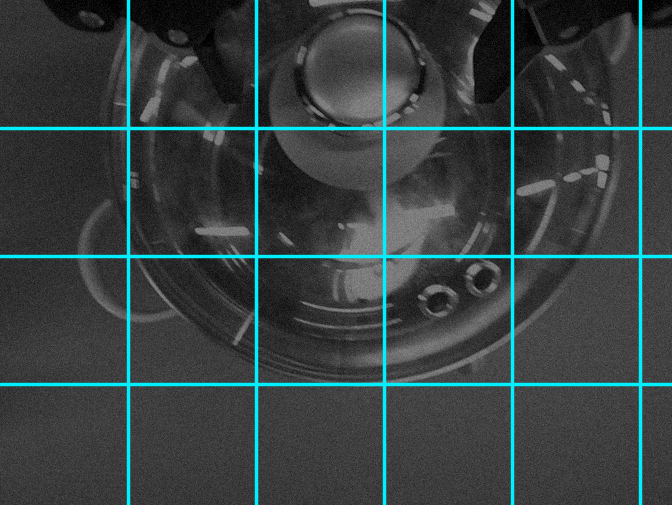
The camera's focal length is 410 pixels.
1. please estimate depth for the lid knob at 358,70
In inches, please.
roughly 5.4 inches
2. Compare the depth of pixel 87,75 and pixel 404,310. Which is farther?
pixel 87,75
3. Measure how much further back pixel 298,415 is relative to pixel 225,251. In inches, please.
roughly 4.5 inches
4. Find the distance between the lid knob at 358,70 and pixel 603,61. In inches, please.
roughly 5.3 inches
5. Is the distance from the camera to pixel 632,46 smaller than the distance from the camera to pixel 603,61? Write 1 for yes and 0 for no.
0
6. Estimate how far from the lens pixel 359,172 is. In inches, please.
roughly 6.3 inches
